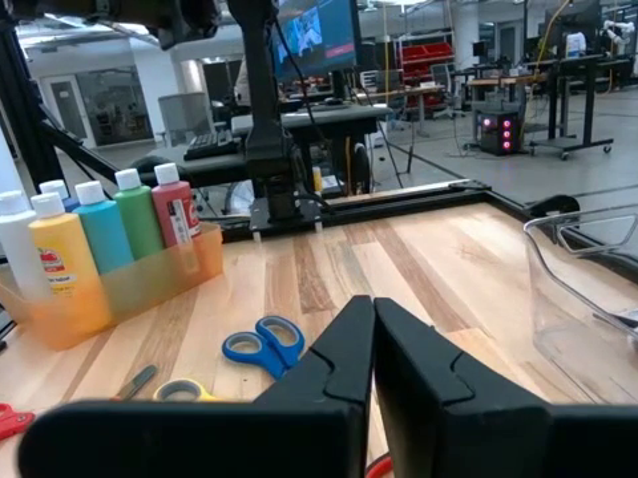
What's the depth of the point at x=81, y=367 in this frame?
44.6 cm.
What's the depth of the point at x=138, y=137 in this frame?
456.0 cm.
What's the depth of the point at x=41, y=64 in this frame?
420.3 cm.
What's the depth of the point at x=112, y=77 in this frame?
435.3 cm.
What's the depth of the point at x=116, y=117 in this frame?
446.1 cm.
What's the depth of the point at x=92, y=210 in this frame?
50.0 cm.
